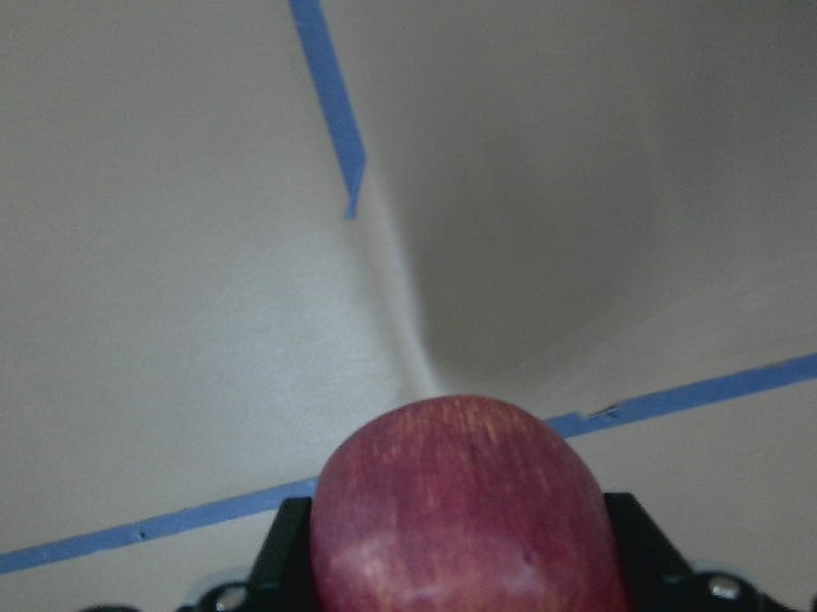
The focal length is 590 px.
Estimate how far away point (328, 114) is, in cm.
19.9
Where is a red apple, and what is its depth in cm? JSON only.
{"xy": [455, 506], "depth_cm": 12.0}
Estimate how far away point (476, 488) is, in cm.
12.3
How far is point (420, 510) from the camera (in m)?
0.121
